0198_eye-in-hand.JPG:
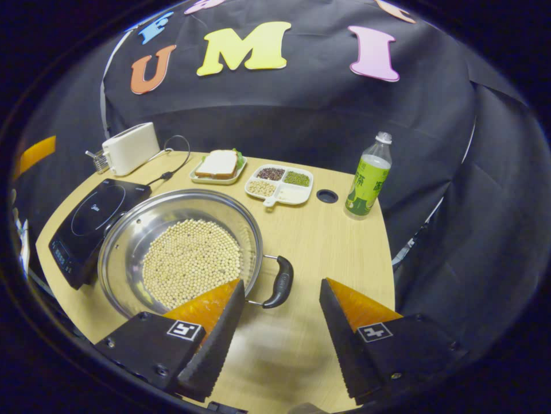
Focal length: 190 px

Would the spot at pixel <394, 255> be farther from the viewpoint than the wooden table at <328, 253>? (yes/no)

yes

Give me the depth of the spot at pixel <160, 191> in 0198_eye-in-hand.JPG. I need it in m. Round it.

0.46 m

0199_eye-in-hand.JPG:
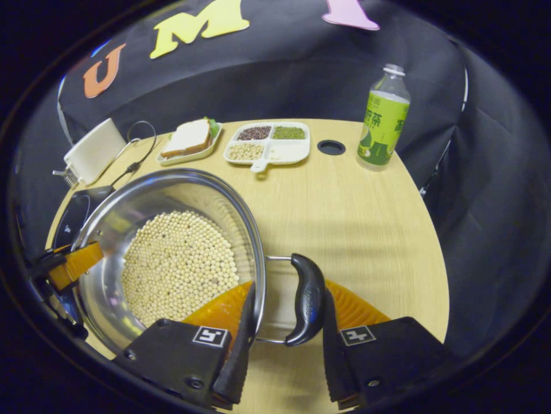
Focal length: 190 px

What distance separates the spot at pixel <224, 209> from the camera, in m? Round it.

0.19 m

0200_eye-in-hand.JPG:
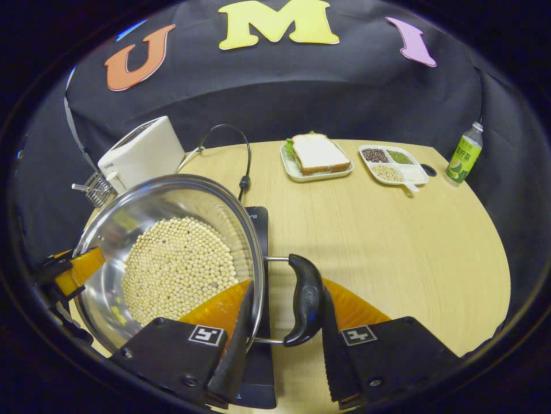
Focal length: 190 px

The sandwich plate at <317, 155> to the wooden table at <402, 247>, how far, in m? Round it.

0.26 m

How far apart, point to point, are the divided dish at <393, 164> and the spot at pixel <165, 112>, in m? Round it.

0.71 m

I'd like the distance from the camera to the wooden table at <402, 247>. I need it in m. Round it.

0.25 m

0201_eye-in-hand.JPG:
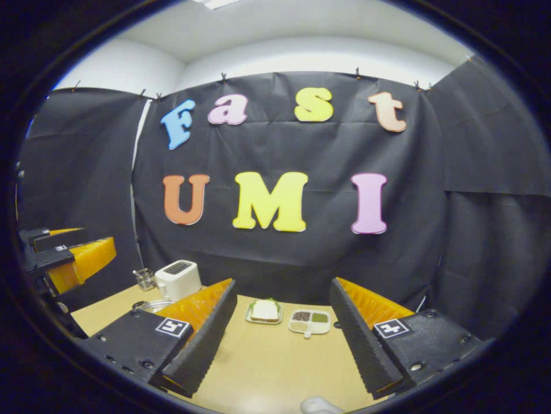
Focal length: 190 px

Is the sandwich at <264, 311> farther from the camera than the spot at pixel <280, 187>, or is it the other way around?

the spot at pixel <280, 187>

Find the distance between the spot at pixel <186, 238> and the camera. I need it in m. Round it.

0.94 m

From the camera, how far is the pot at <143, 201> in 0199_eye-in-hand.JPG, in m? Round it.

0.21 m

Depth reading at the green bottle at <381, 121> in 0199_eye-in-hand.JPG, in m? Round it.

0.20 m

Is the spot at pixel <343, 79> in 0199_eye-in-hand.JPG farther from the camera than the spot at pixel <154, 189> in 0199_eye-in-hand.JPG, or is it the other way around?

the spot at pixel <343, 79> in 0199_eye-in-hand.JPG

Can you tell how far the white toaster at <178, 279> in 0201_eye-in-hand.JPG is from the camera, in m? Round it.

0.66 m

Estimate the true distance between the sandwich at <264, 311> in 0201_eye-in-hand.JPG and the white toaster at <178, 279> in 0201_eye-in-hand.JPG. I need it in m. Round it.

0.39 m

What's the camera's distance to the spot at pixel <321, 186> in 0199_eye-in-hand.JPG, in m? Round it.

0.27 m

